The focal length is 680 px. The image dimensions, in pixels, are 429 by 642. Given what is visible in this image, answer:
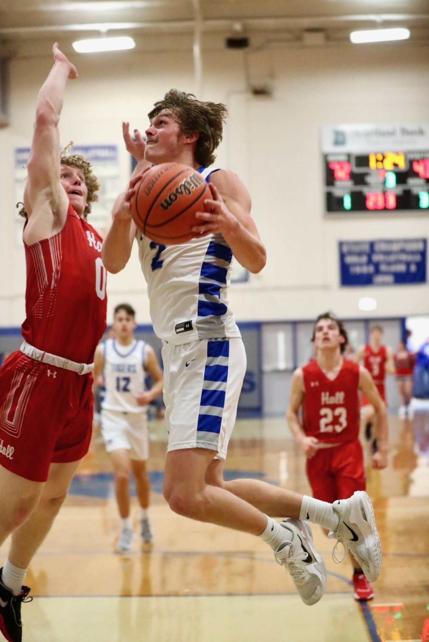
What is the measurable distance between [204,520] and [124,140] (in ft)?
5.80

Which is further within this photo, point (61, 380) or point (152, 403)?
point (152, 403)

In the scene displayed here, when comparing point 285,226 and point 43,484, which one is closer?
point 43,484

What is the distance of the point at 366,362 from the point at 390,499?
479 cm

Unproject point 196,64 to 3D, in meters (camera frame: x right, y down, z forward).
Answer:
(-0.39, -5.60, 14.82)

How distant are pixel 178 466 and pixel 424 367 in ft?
53.7

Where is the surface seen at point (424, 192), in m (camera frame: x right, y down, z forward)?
(4.65, -2.85, 15.02)

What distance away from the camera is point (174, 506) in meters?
2.67

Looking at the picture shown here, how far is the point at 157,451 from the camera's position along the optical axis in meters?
10.2

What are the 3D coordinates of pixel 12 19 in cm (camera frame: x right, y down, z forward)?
(-449, -670, 1508)

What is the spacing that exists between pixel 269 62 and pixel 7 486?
585 inches

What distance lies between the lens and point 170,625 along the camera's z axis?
3.52 meters

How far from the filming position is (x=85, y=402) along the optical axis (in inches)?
123

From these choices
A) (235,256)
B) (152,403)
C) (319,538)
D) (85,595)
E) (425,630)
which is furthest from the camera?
(152,403)

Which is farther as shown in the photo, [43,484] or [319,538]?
[319,538]

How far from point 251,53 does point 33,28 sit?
4.94 m

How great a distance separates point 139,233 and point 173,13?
13.7 meters

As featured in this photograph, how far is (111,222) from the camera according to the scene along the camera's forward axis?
3035mm

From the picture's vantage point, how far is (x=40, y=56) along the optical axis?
15.8 meters

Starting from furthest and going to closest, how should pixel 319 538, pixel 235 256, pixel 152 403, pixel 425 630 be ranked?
1. pixel 152 403
2. pixel 319 538
3. pixel 425 630
4. pixel 235 256

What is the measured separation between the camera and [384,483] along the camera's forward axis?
24.1 ft

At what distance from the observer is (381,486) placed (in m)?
7.20

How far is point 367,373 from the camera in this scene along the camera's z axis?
4.70 meters
